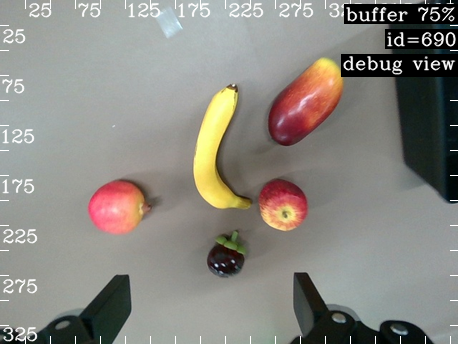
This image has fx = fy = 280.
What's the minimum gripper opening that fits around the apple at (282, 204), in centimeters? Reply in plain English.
I'd say 7.4 cm.
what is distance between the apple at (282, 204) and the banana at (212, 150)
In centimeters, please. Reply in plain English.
The distance is about 12.3 cm.
